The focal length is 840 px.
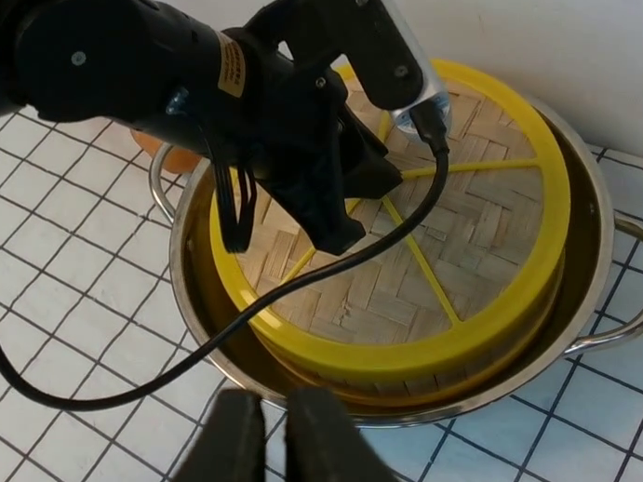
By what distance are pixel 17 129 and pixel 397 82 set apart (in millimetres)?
488

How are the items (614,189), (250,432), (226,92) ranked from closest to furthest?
(250,432)
(226,92)
(614,189)

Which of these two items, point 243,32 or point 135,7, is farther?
point 243,32

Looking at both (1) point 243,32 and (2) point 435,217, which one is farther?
(2) point 435,217

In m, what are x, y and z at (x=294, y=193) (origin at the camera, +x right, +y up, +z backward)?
(-0.014, 0.025, -0.440)

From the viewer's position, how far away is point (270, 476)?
0.539 meters

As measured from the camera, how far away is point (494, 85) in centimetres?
55.5

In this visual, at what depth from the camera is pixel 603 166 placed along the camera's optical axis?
635 mm

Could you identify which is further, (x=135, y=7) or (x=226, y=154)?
(x=226, y=154)

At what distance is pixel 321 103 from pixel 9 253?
14.78 inches

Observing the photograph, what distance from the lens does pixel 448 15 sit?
2.012ft

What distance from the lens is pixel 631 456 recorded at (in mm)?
519

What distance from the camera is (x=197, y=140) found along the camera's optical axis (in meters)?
0.374

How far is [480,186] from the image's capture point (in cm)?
51.3

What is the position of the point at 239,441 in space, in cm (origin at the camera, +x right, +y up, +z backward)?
(-0.9, -2.3, -9.7)

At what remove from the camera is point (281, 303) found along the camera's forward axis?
1.687 feet

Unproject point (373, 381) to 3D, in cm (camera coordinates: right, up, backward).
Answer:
(3.0, -8.2, -49.7)

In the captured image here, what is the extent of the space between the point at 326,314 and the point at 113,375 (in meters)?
0.192

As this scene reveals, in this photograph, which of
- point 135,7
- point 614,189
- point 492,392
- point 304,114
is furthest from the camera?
point 614,189

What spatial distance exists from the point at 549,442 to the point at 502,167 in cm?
16.9

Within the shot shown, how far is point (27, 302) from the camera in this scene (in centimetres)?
65.4

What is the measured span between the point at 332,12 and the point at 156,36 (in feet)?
0.339

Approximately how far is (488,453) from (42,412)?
1.015 feet
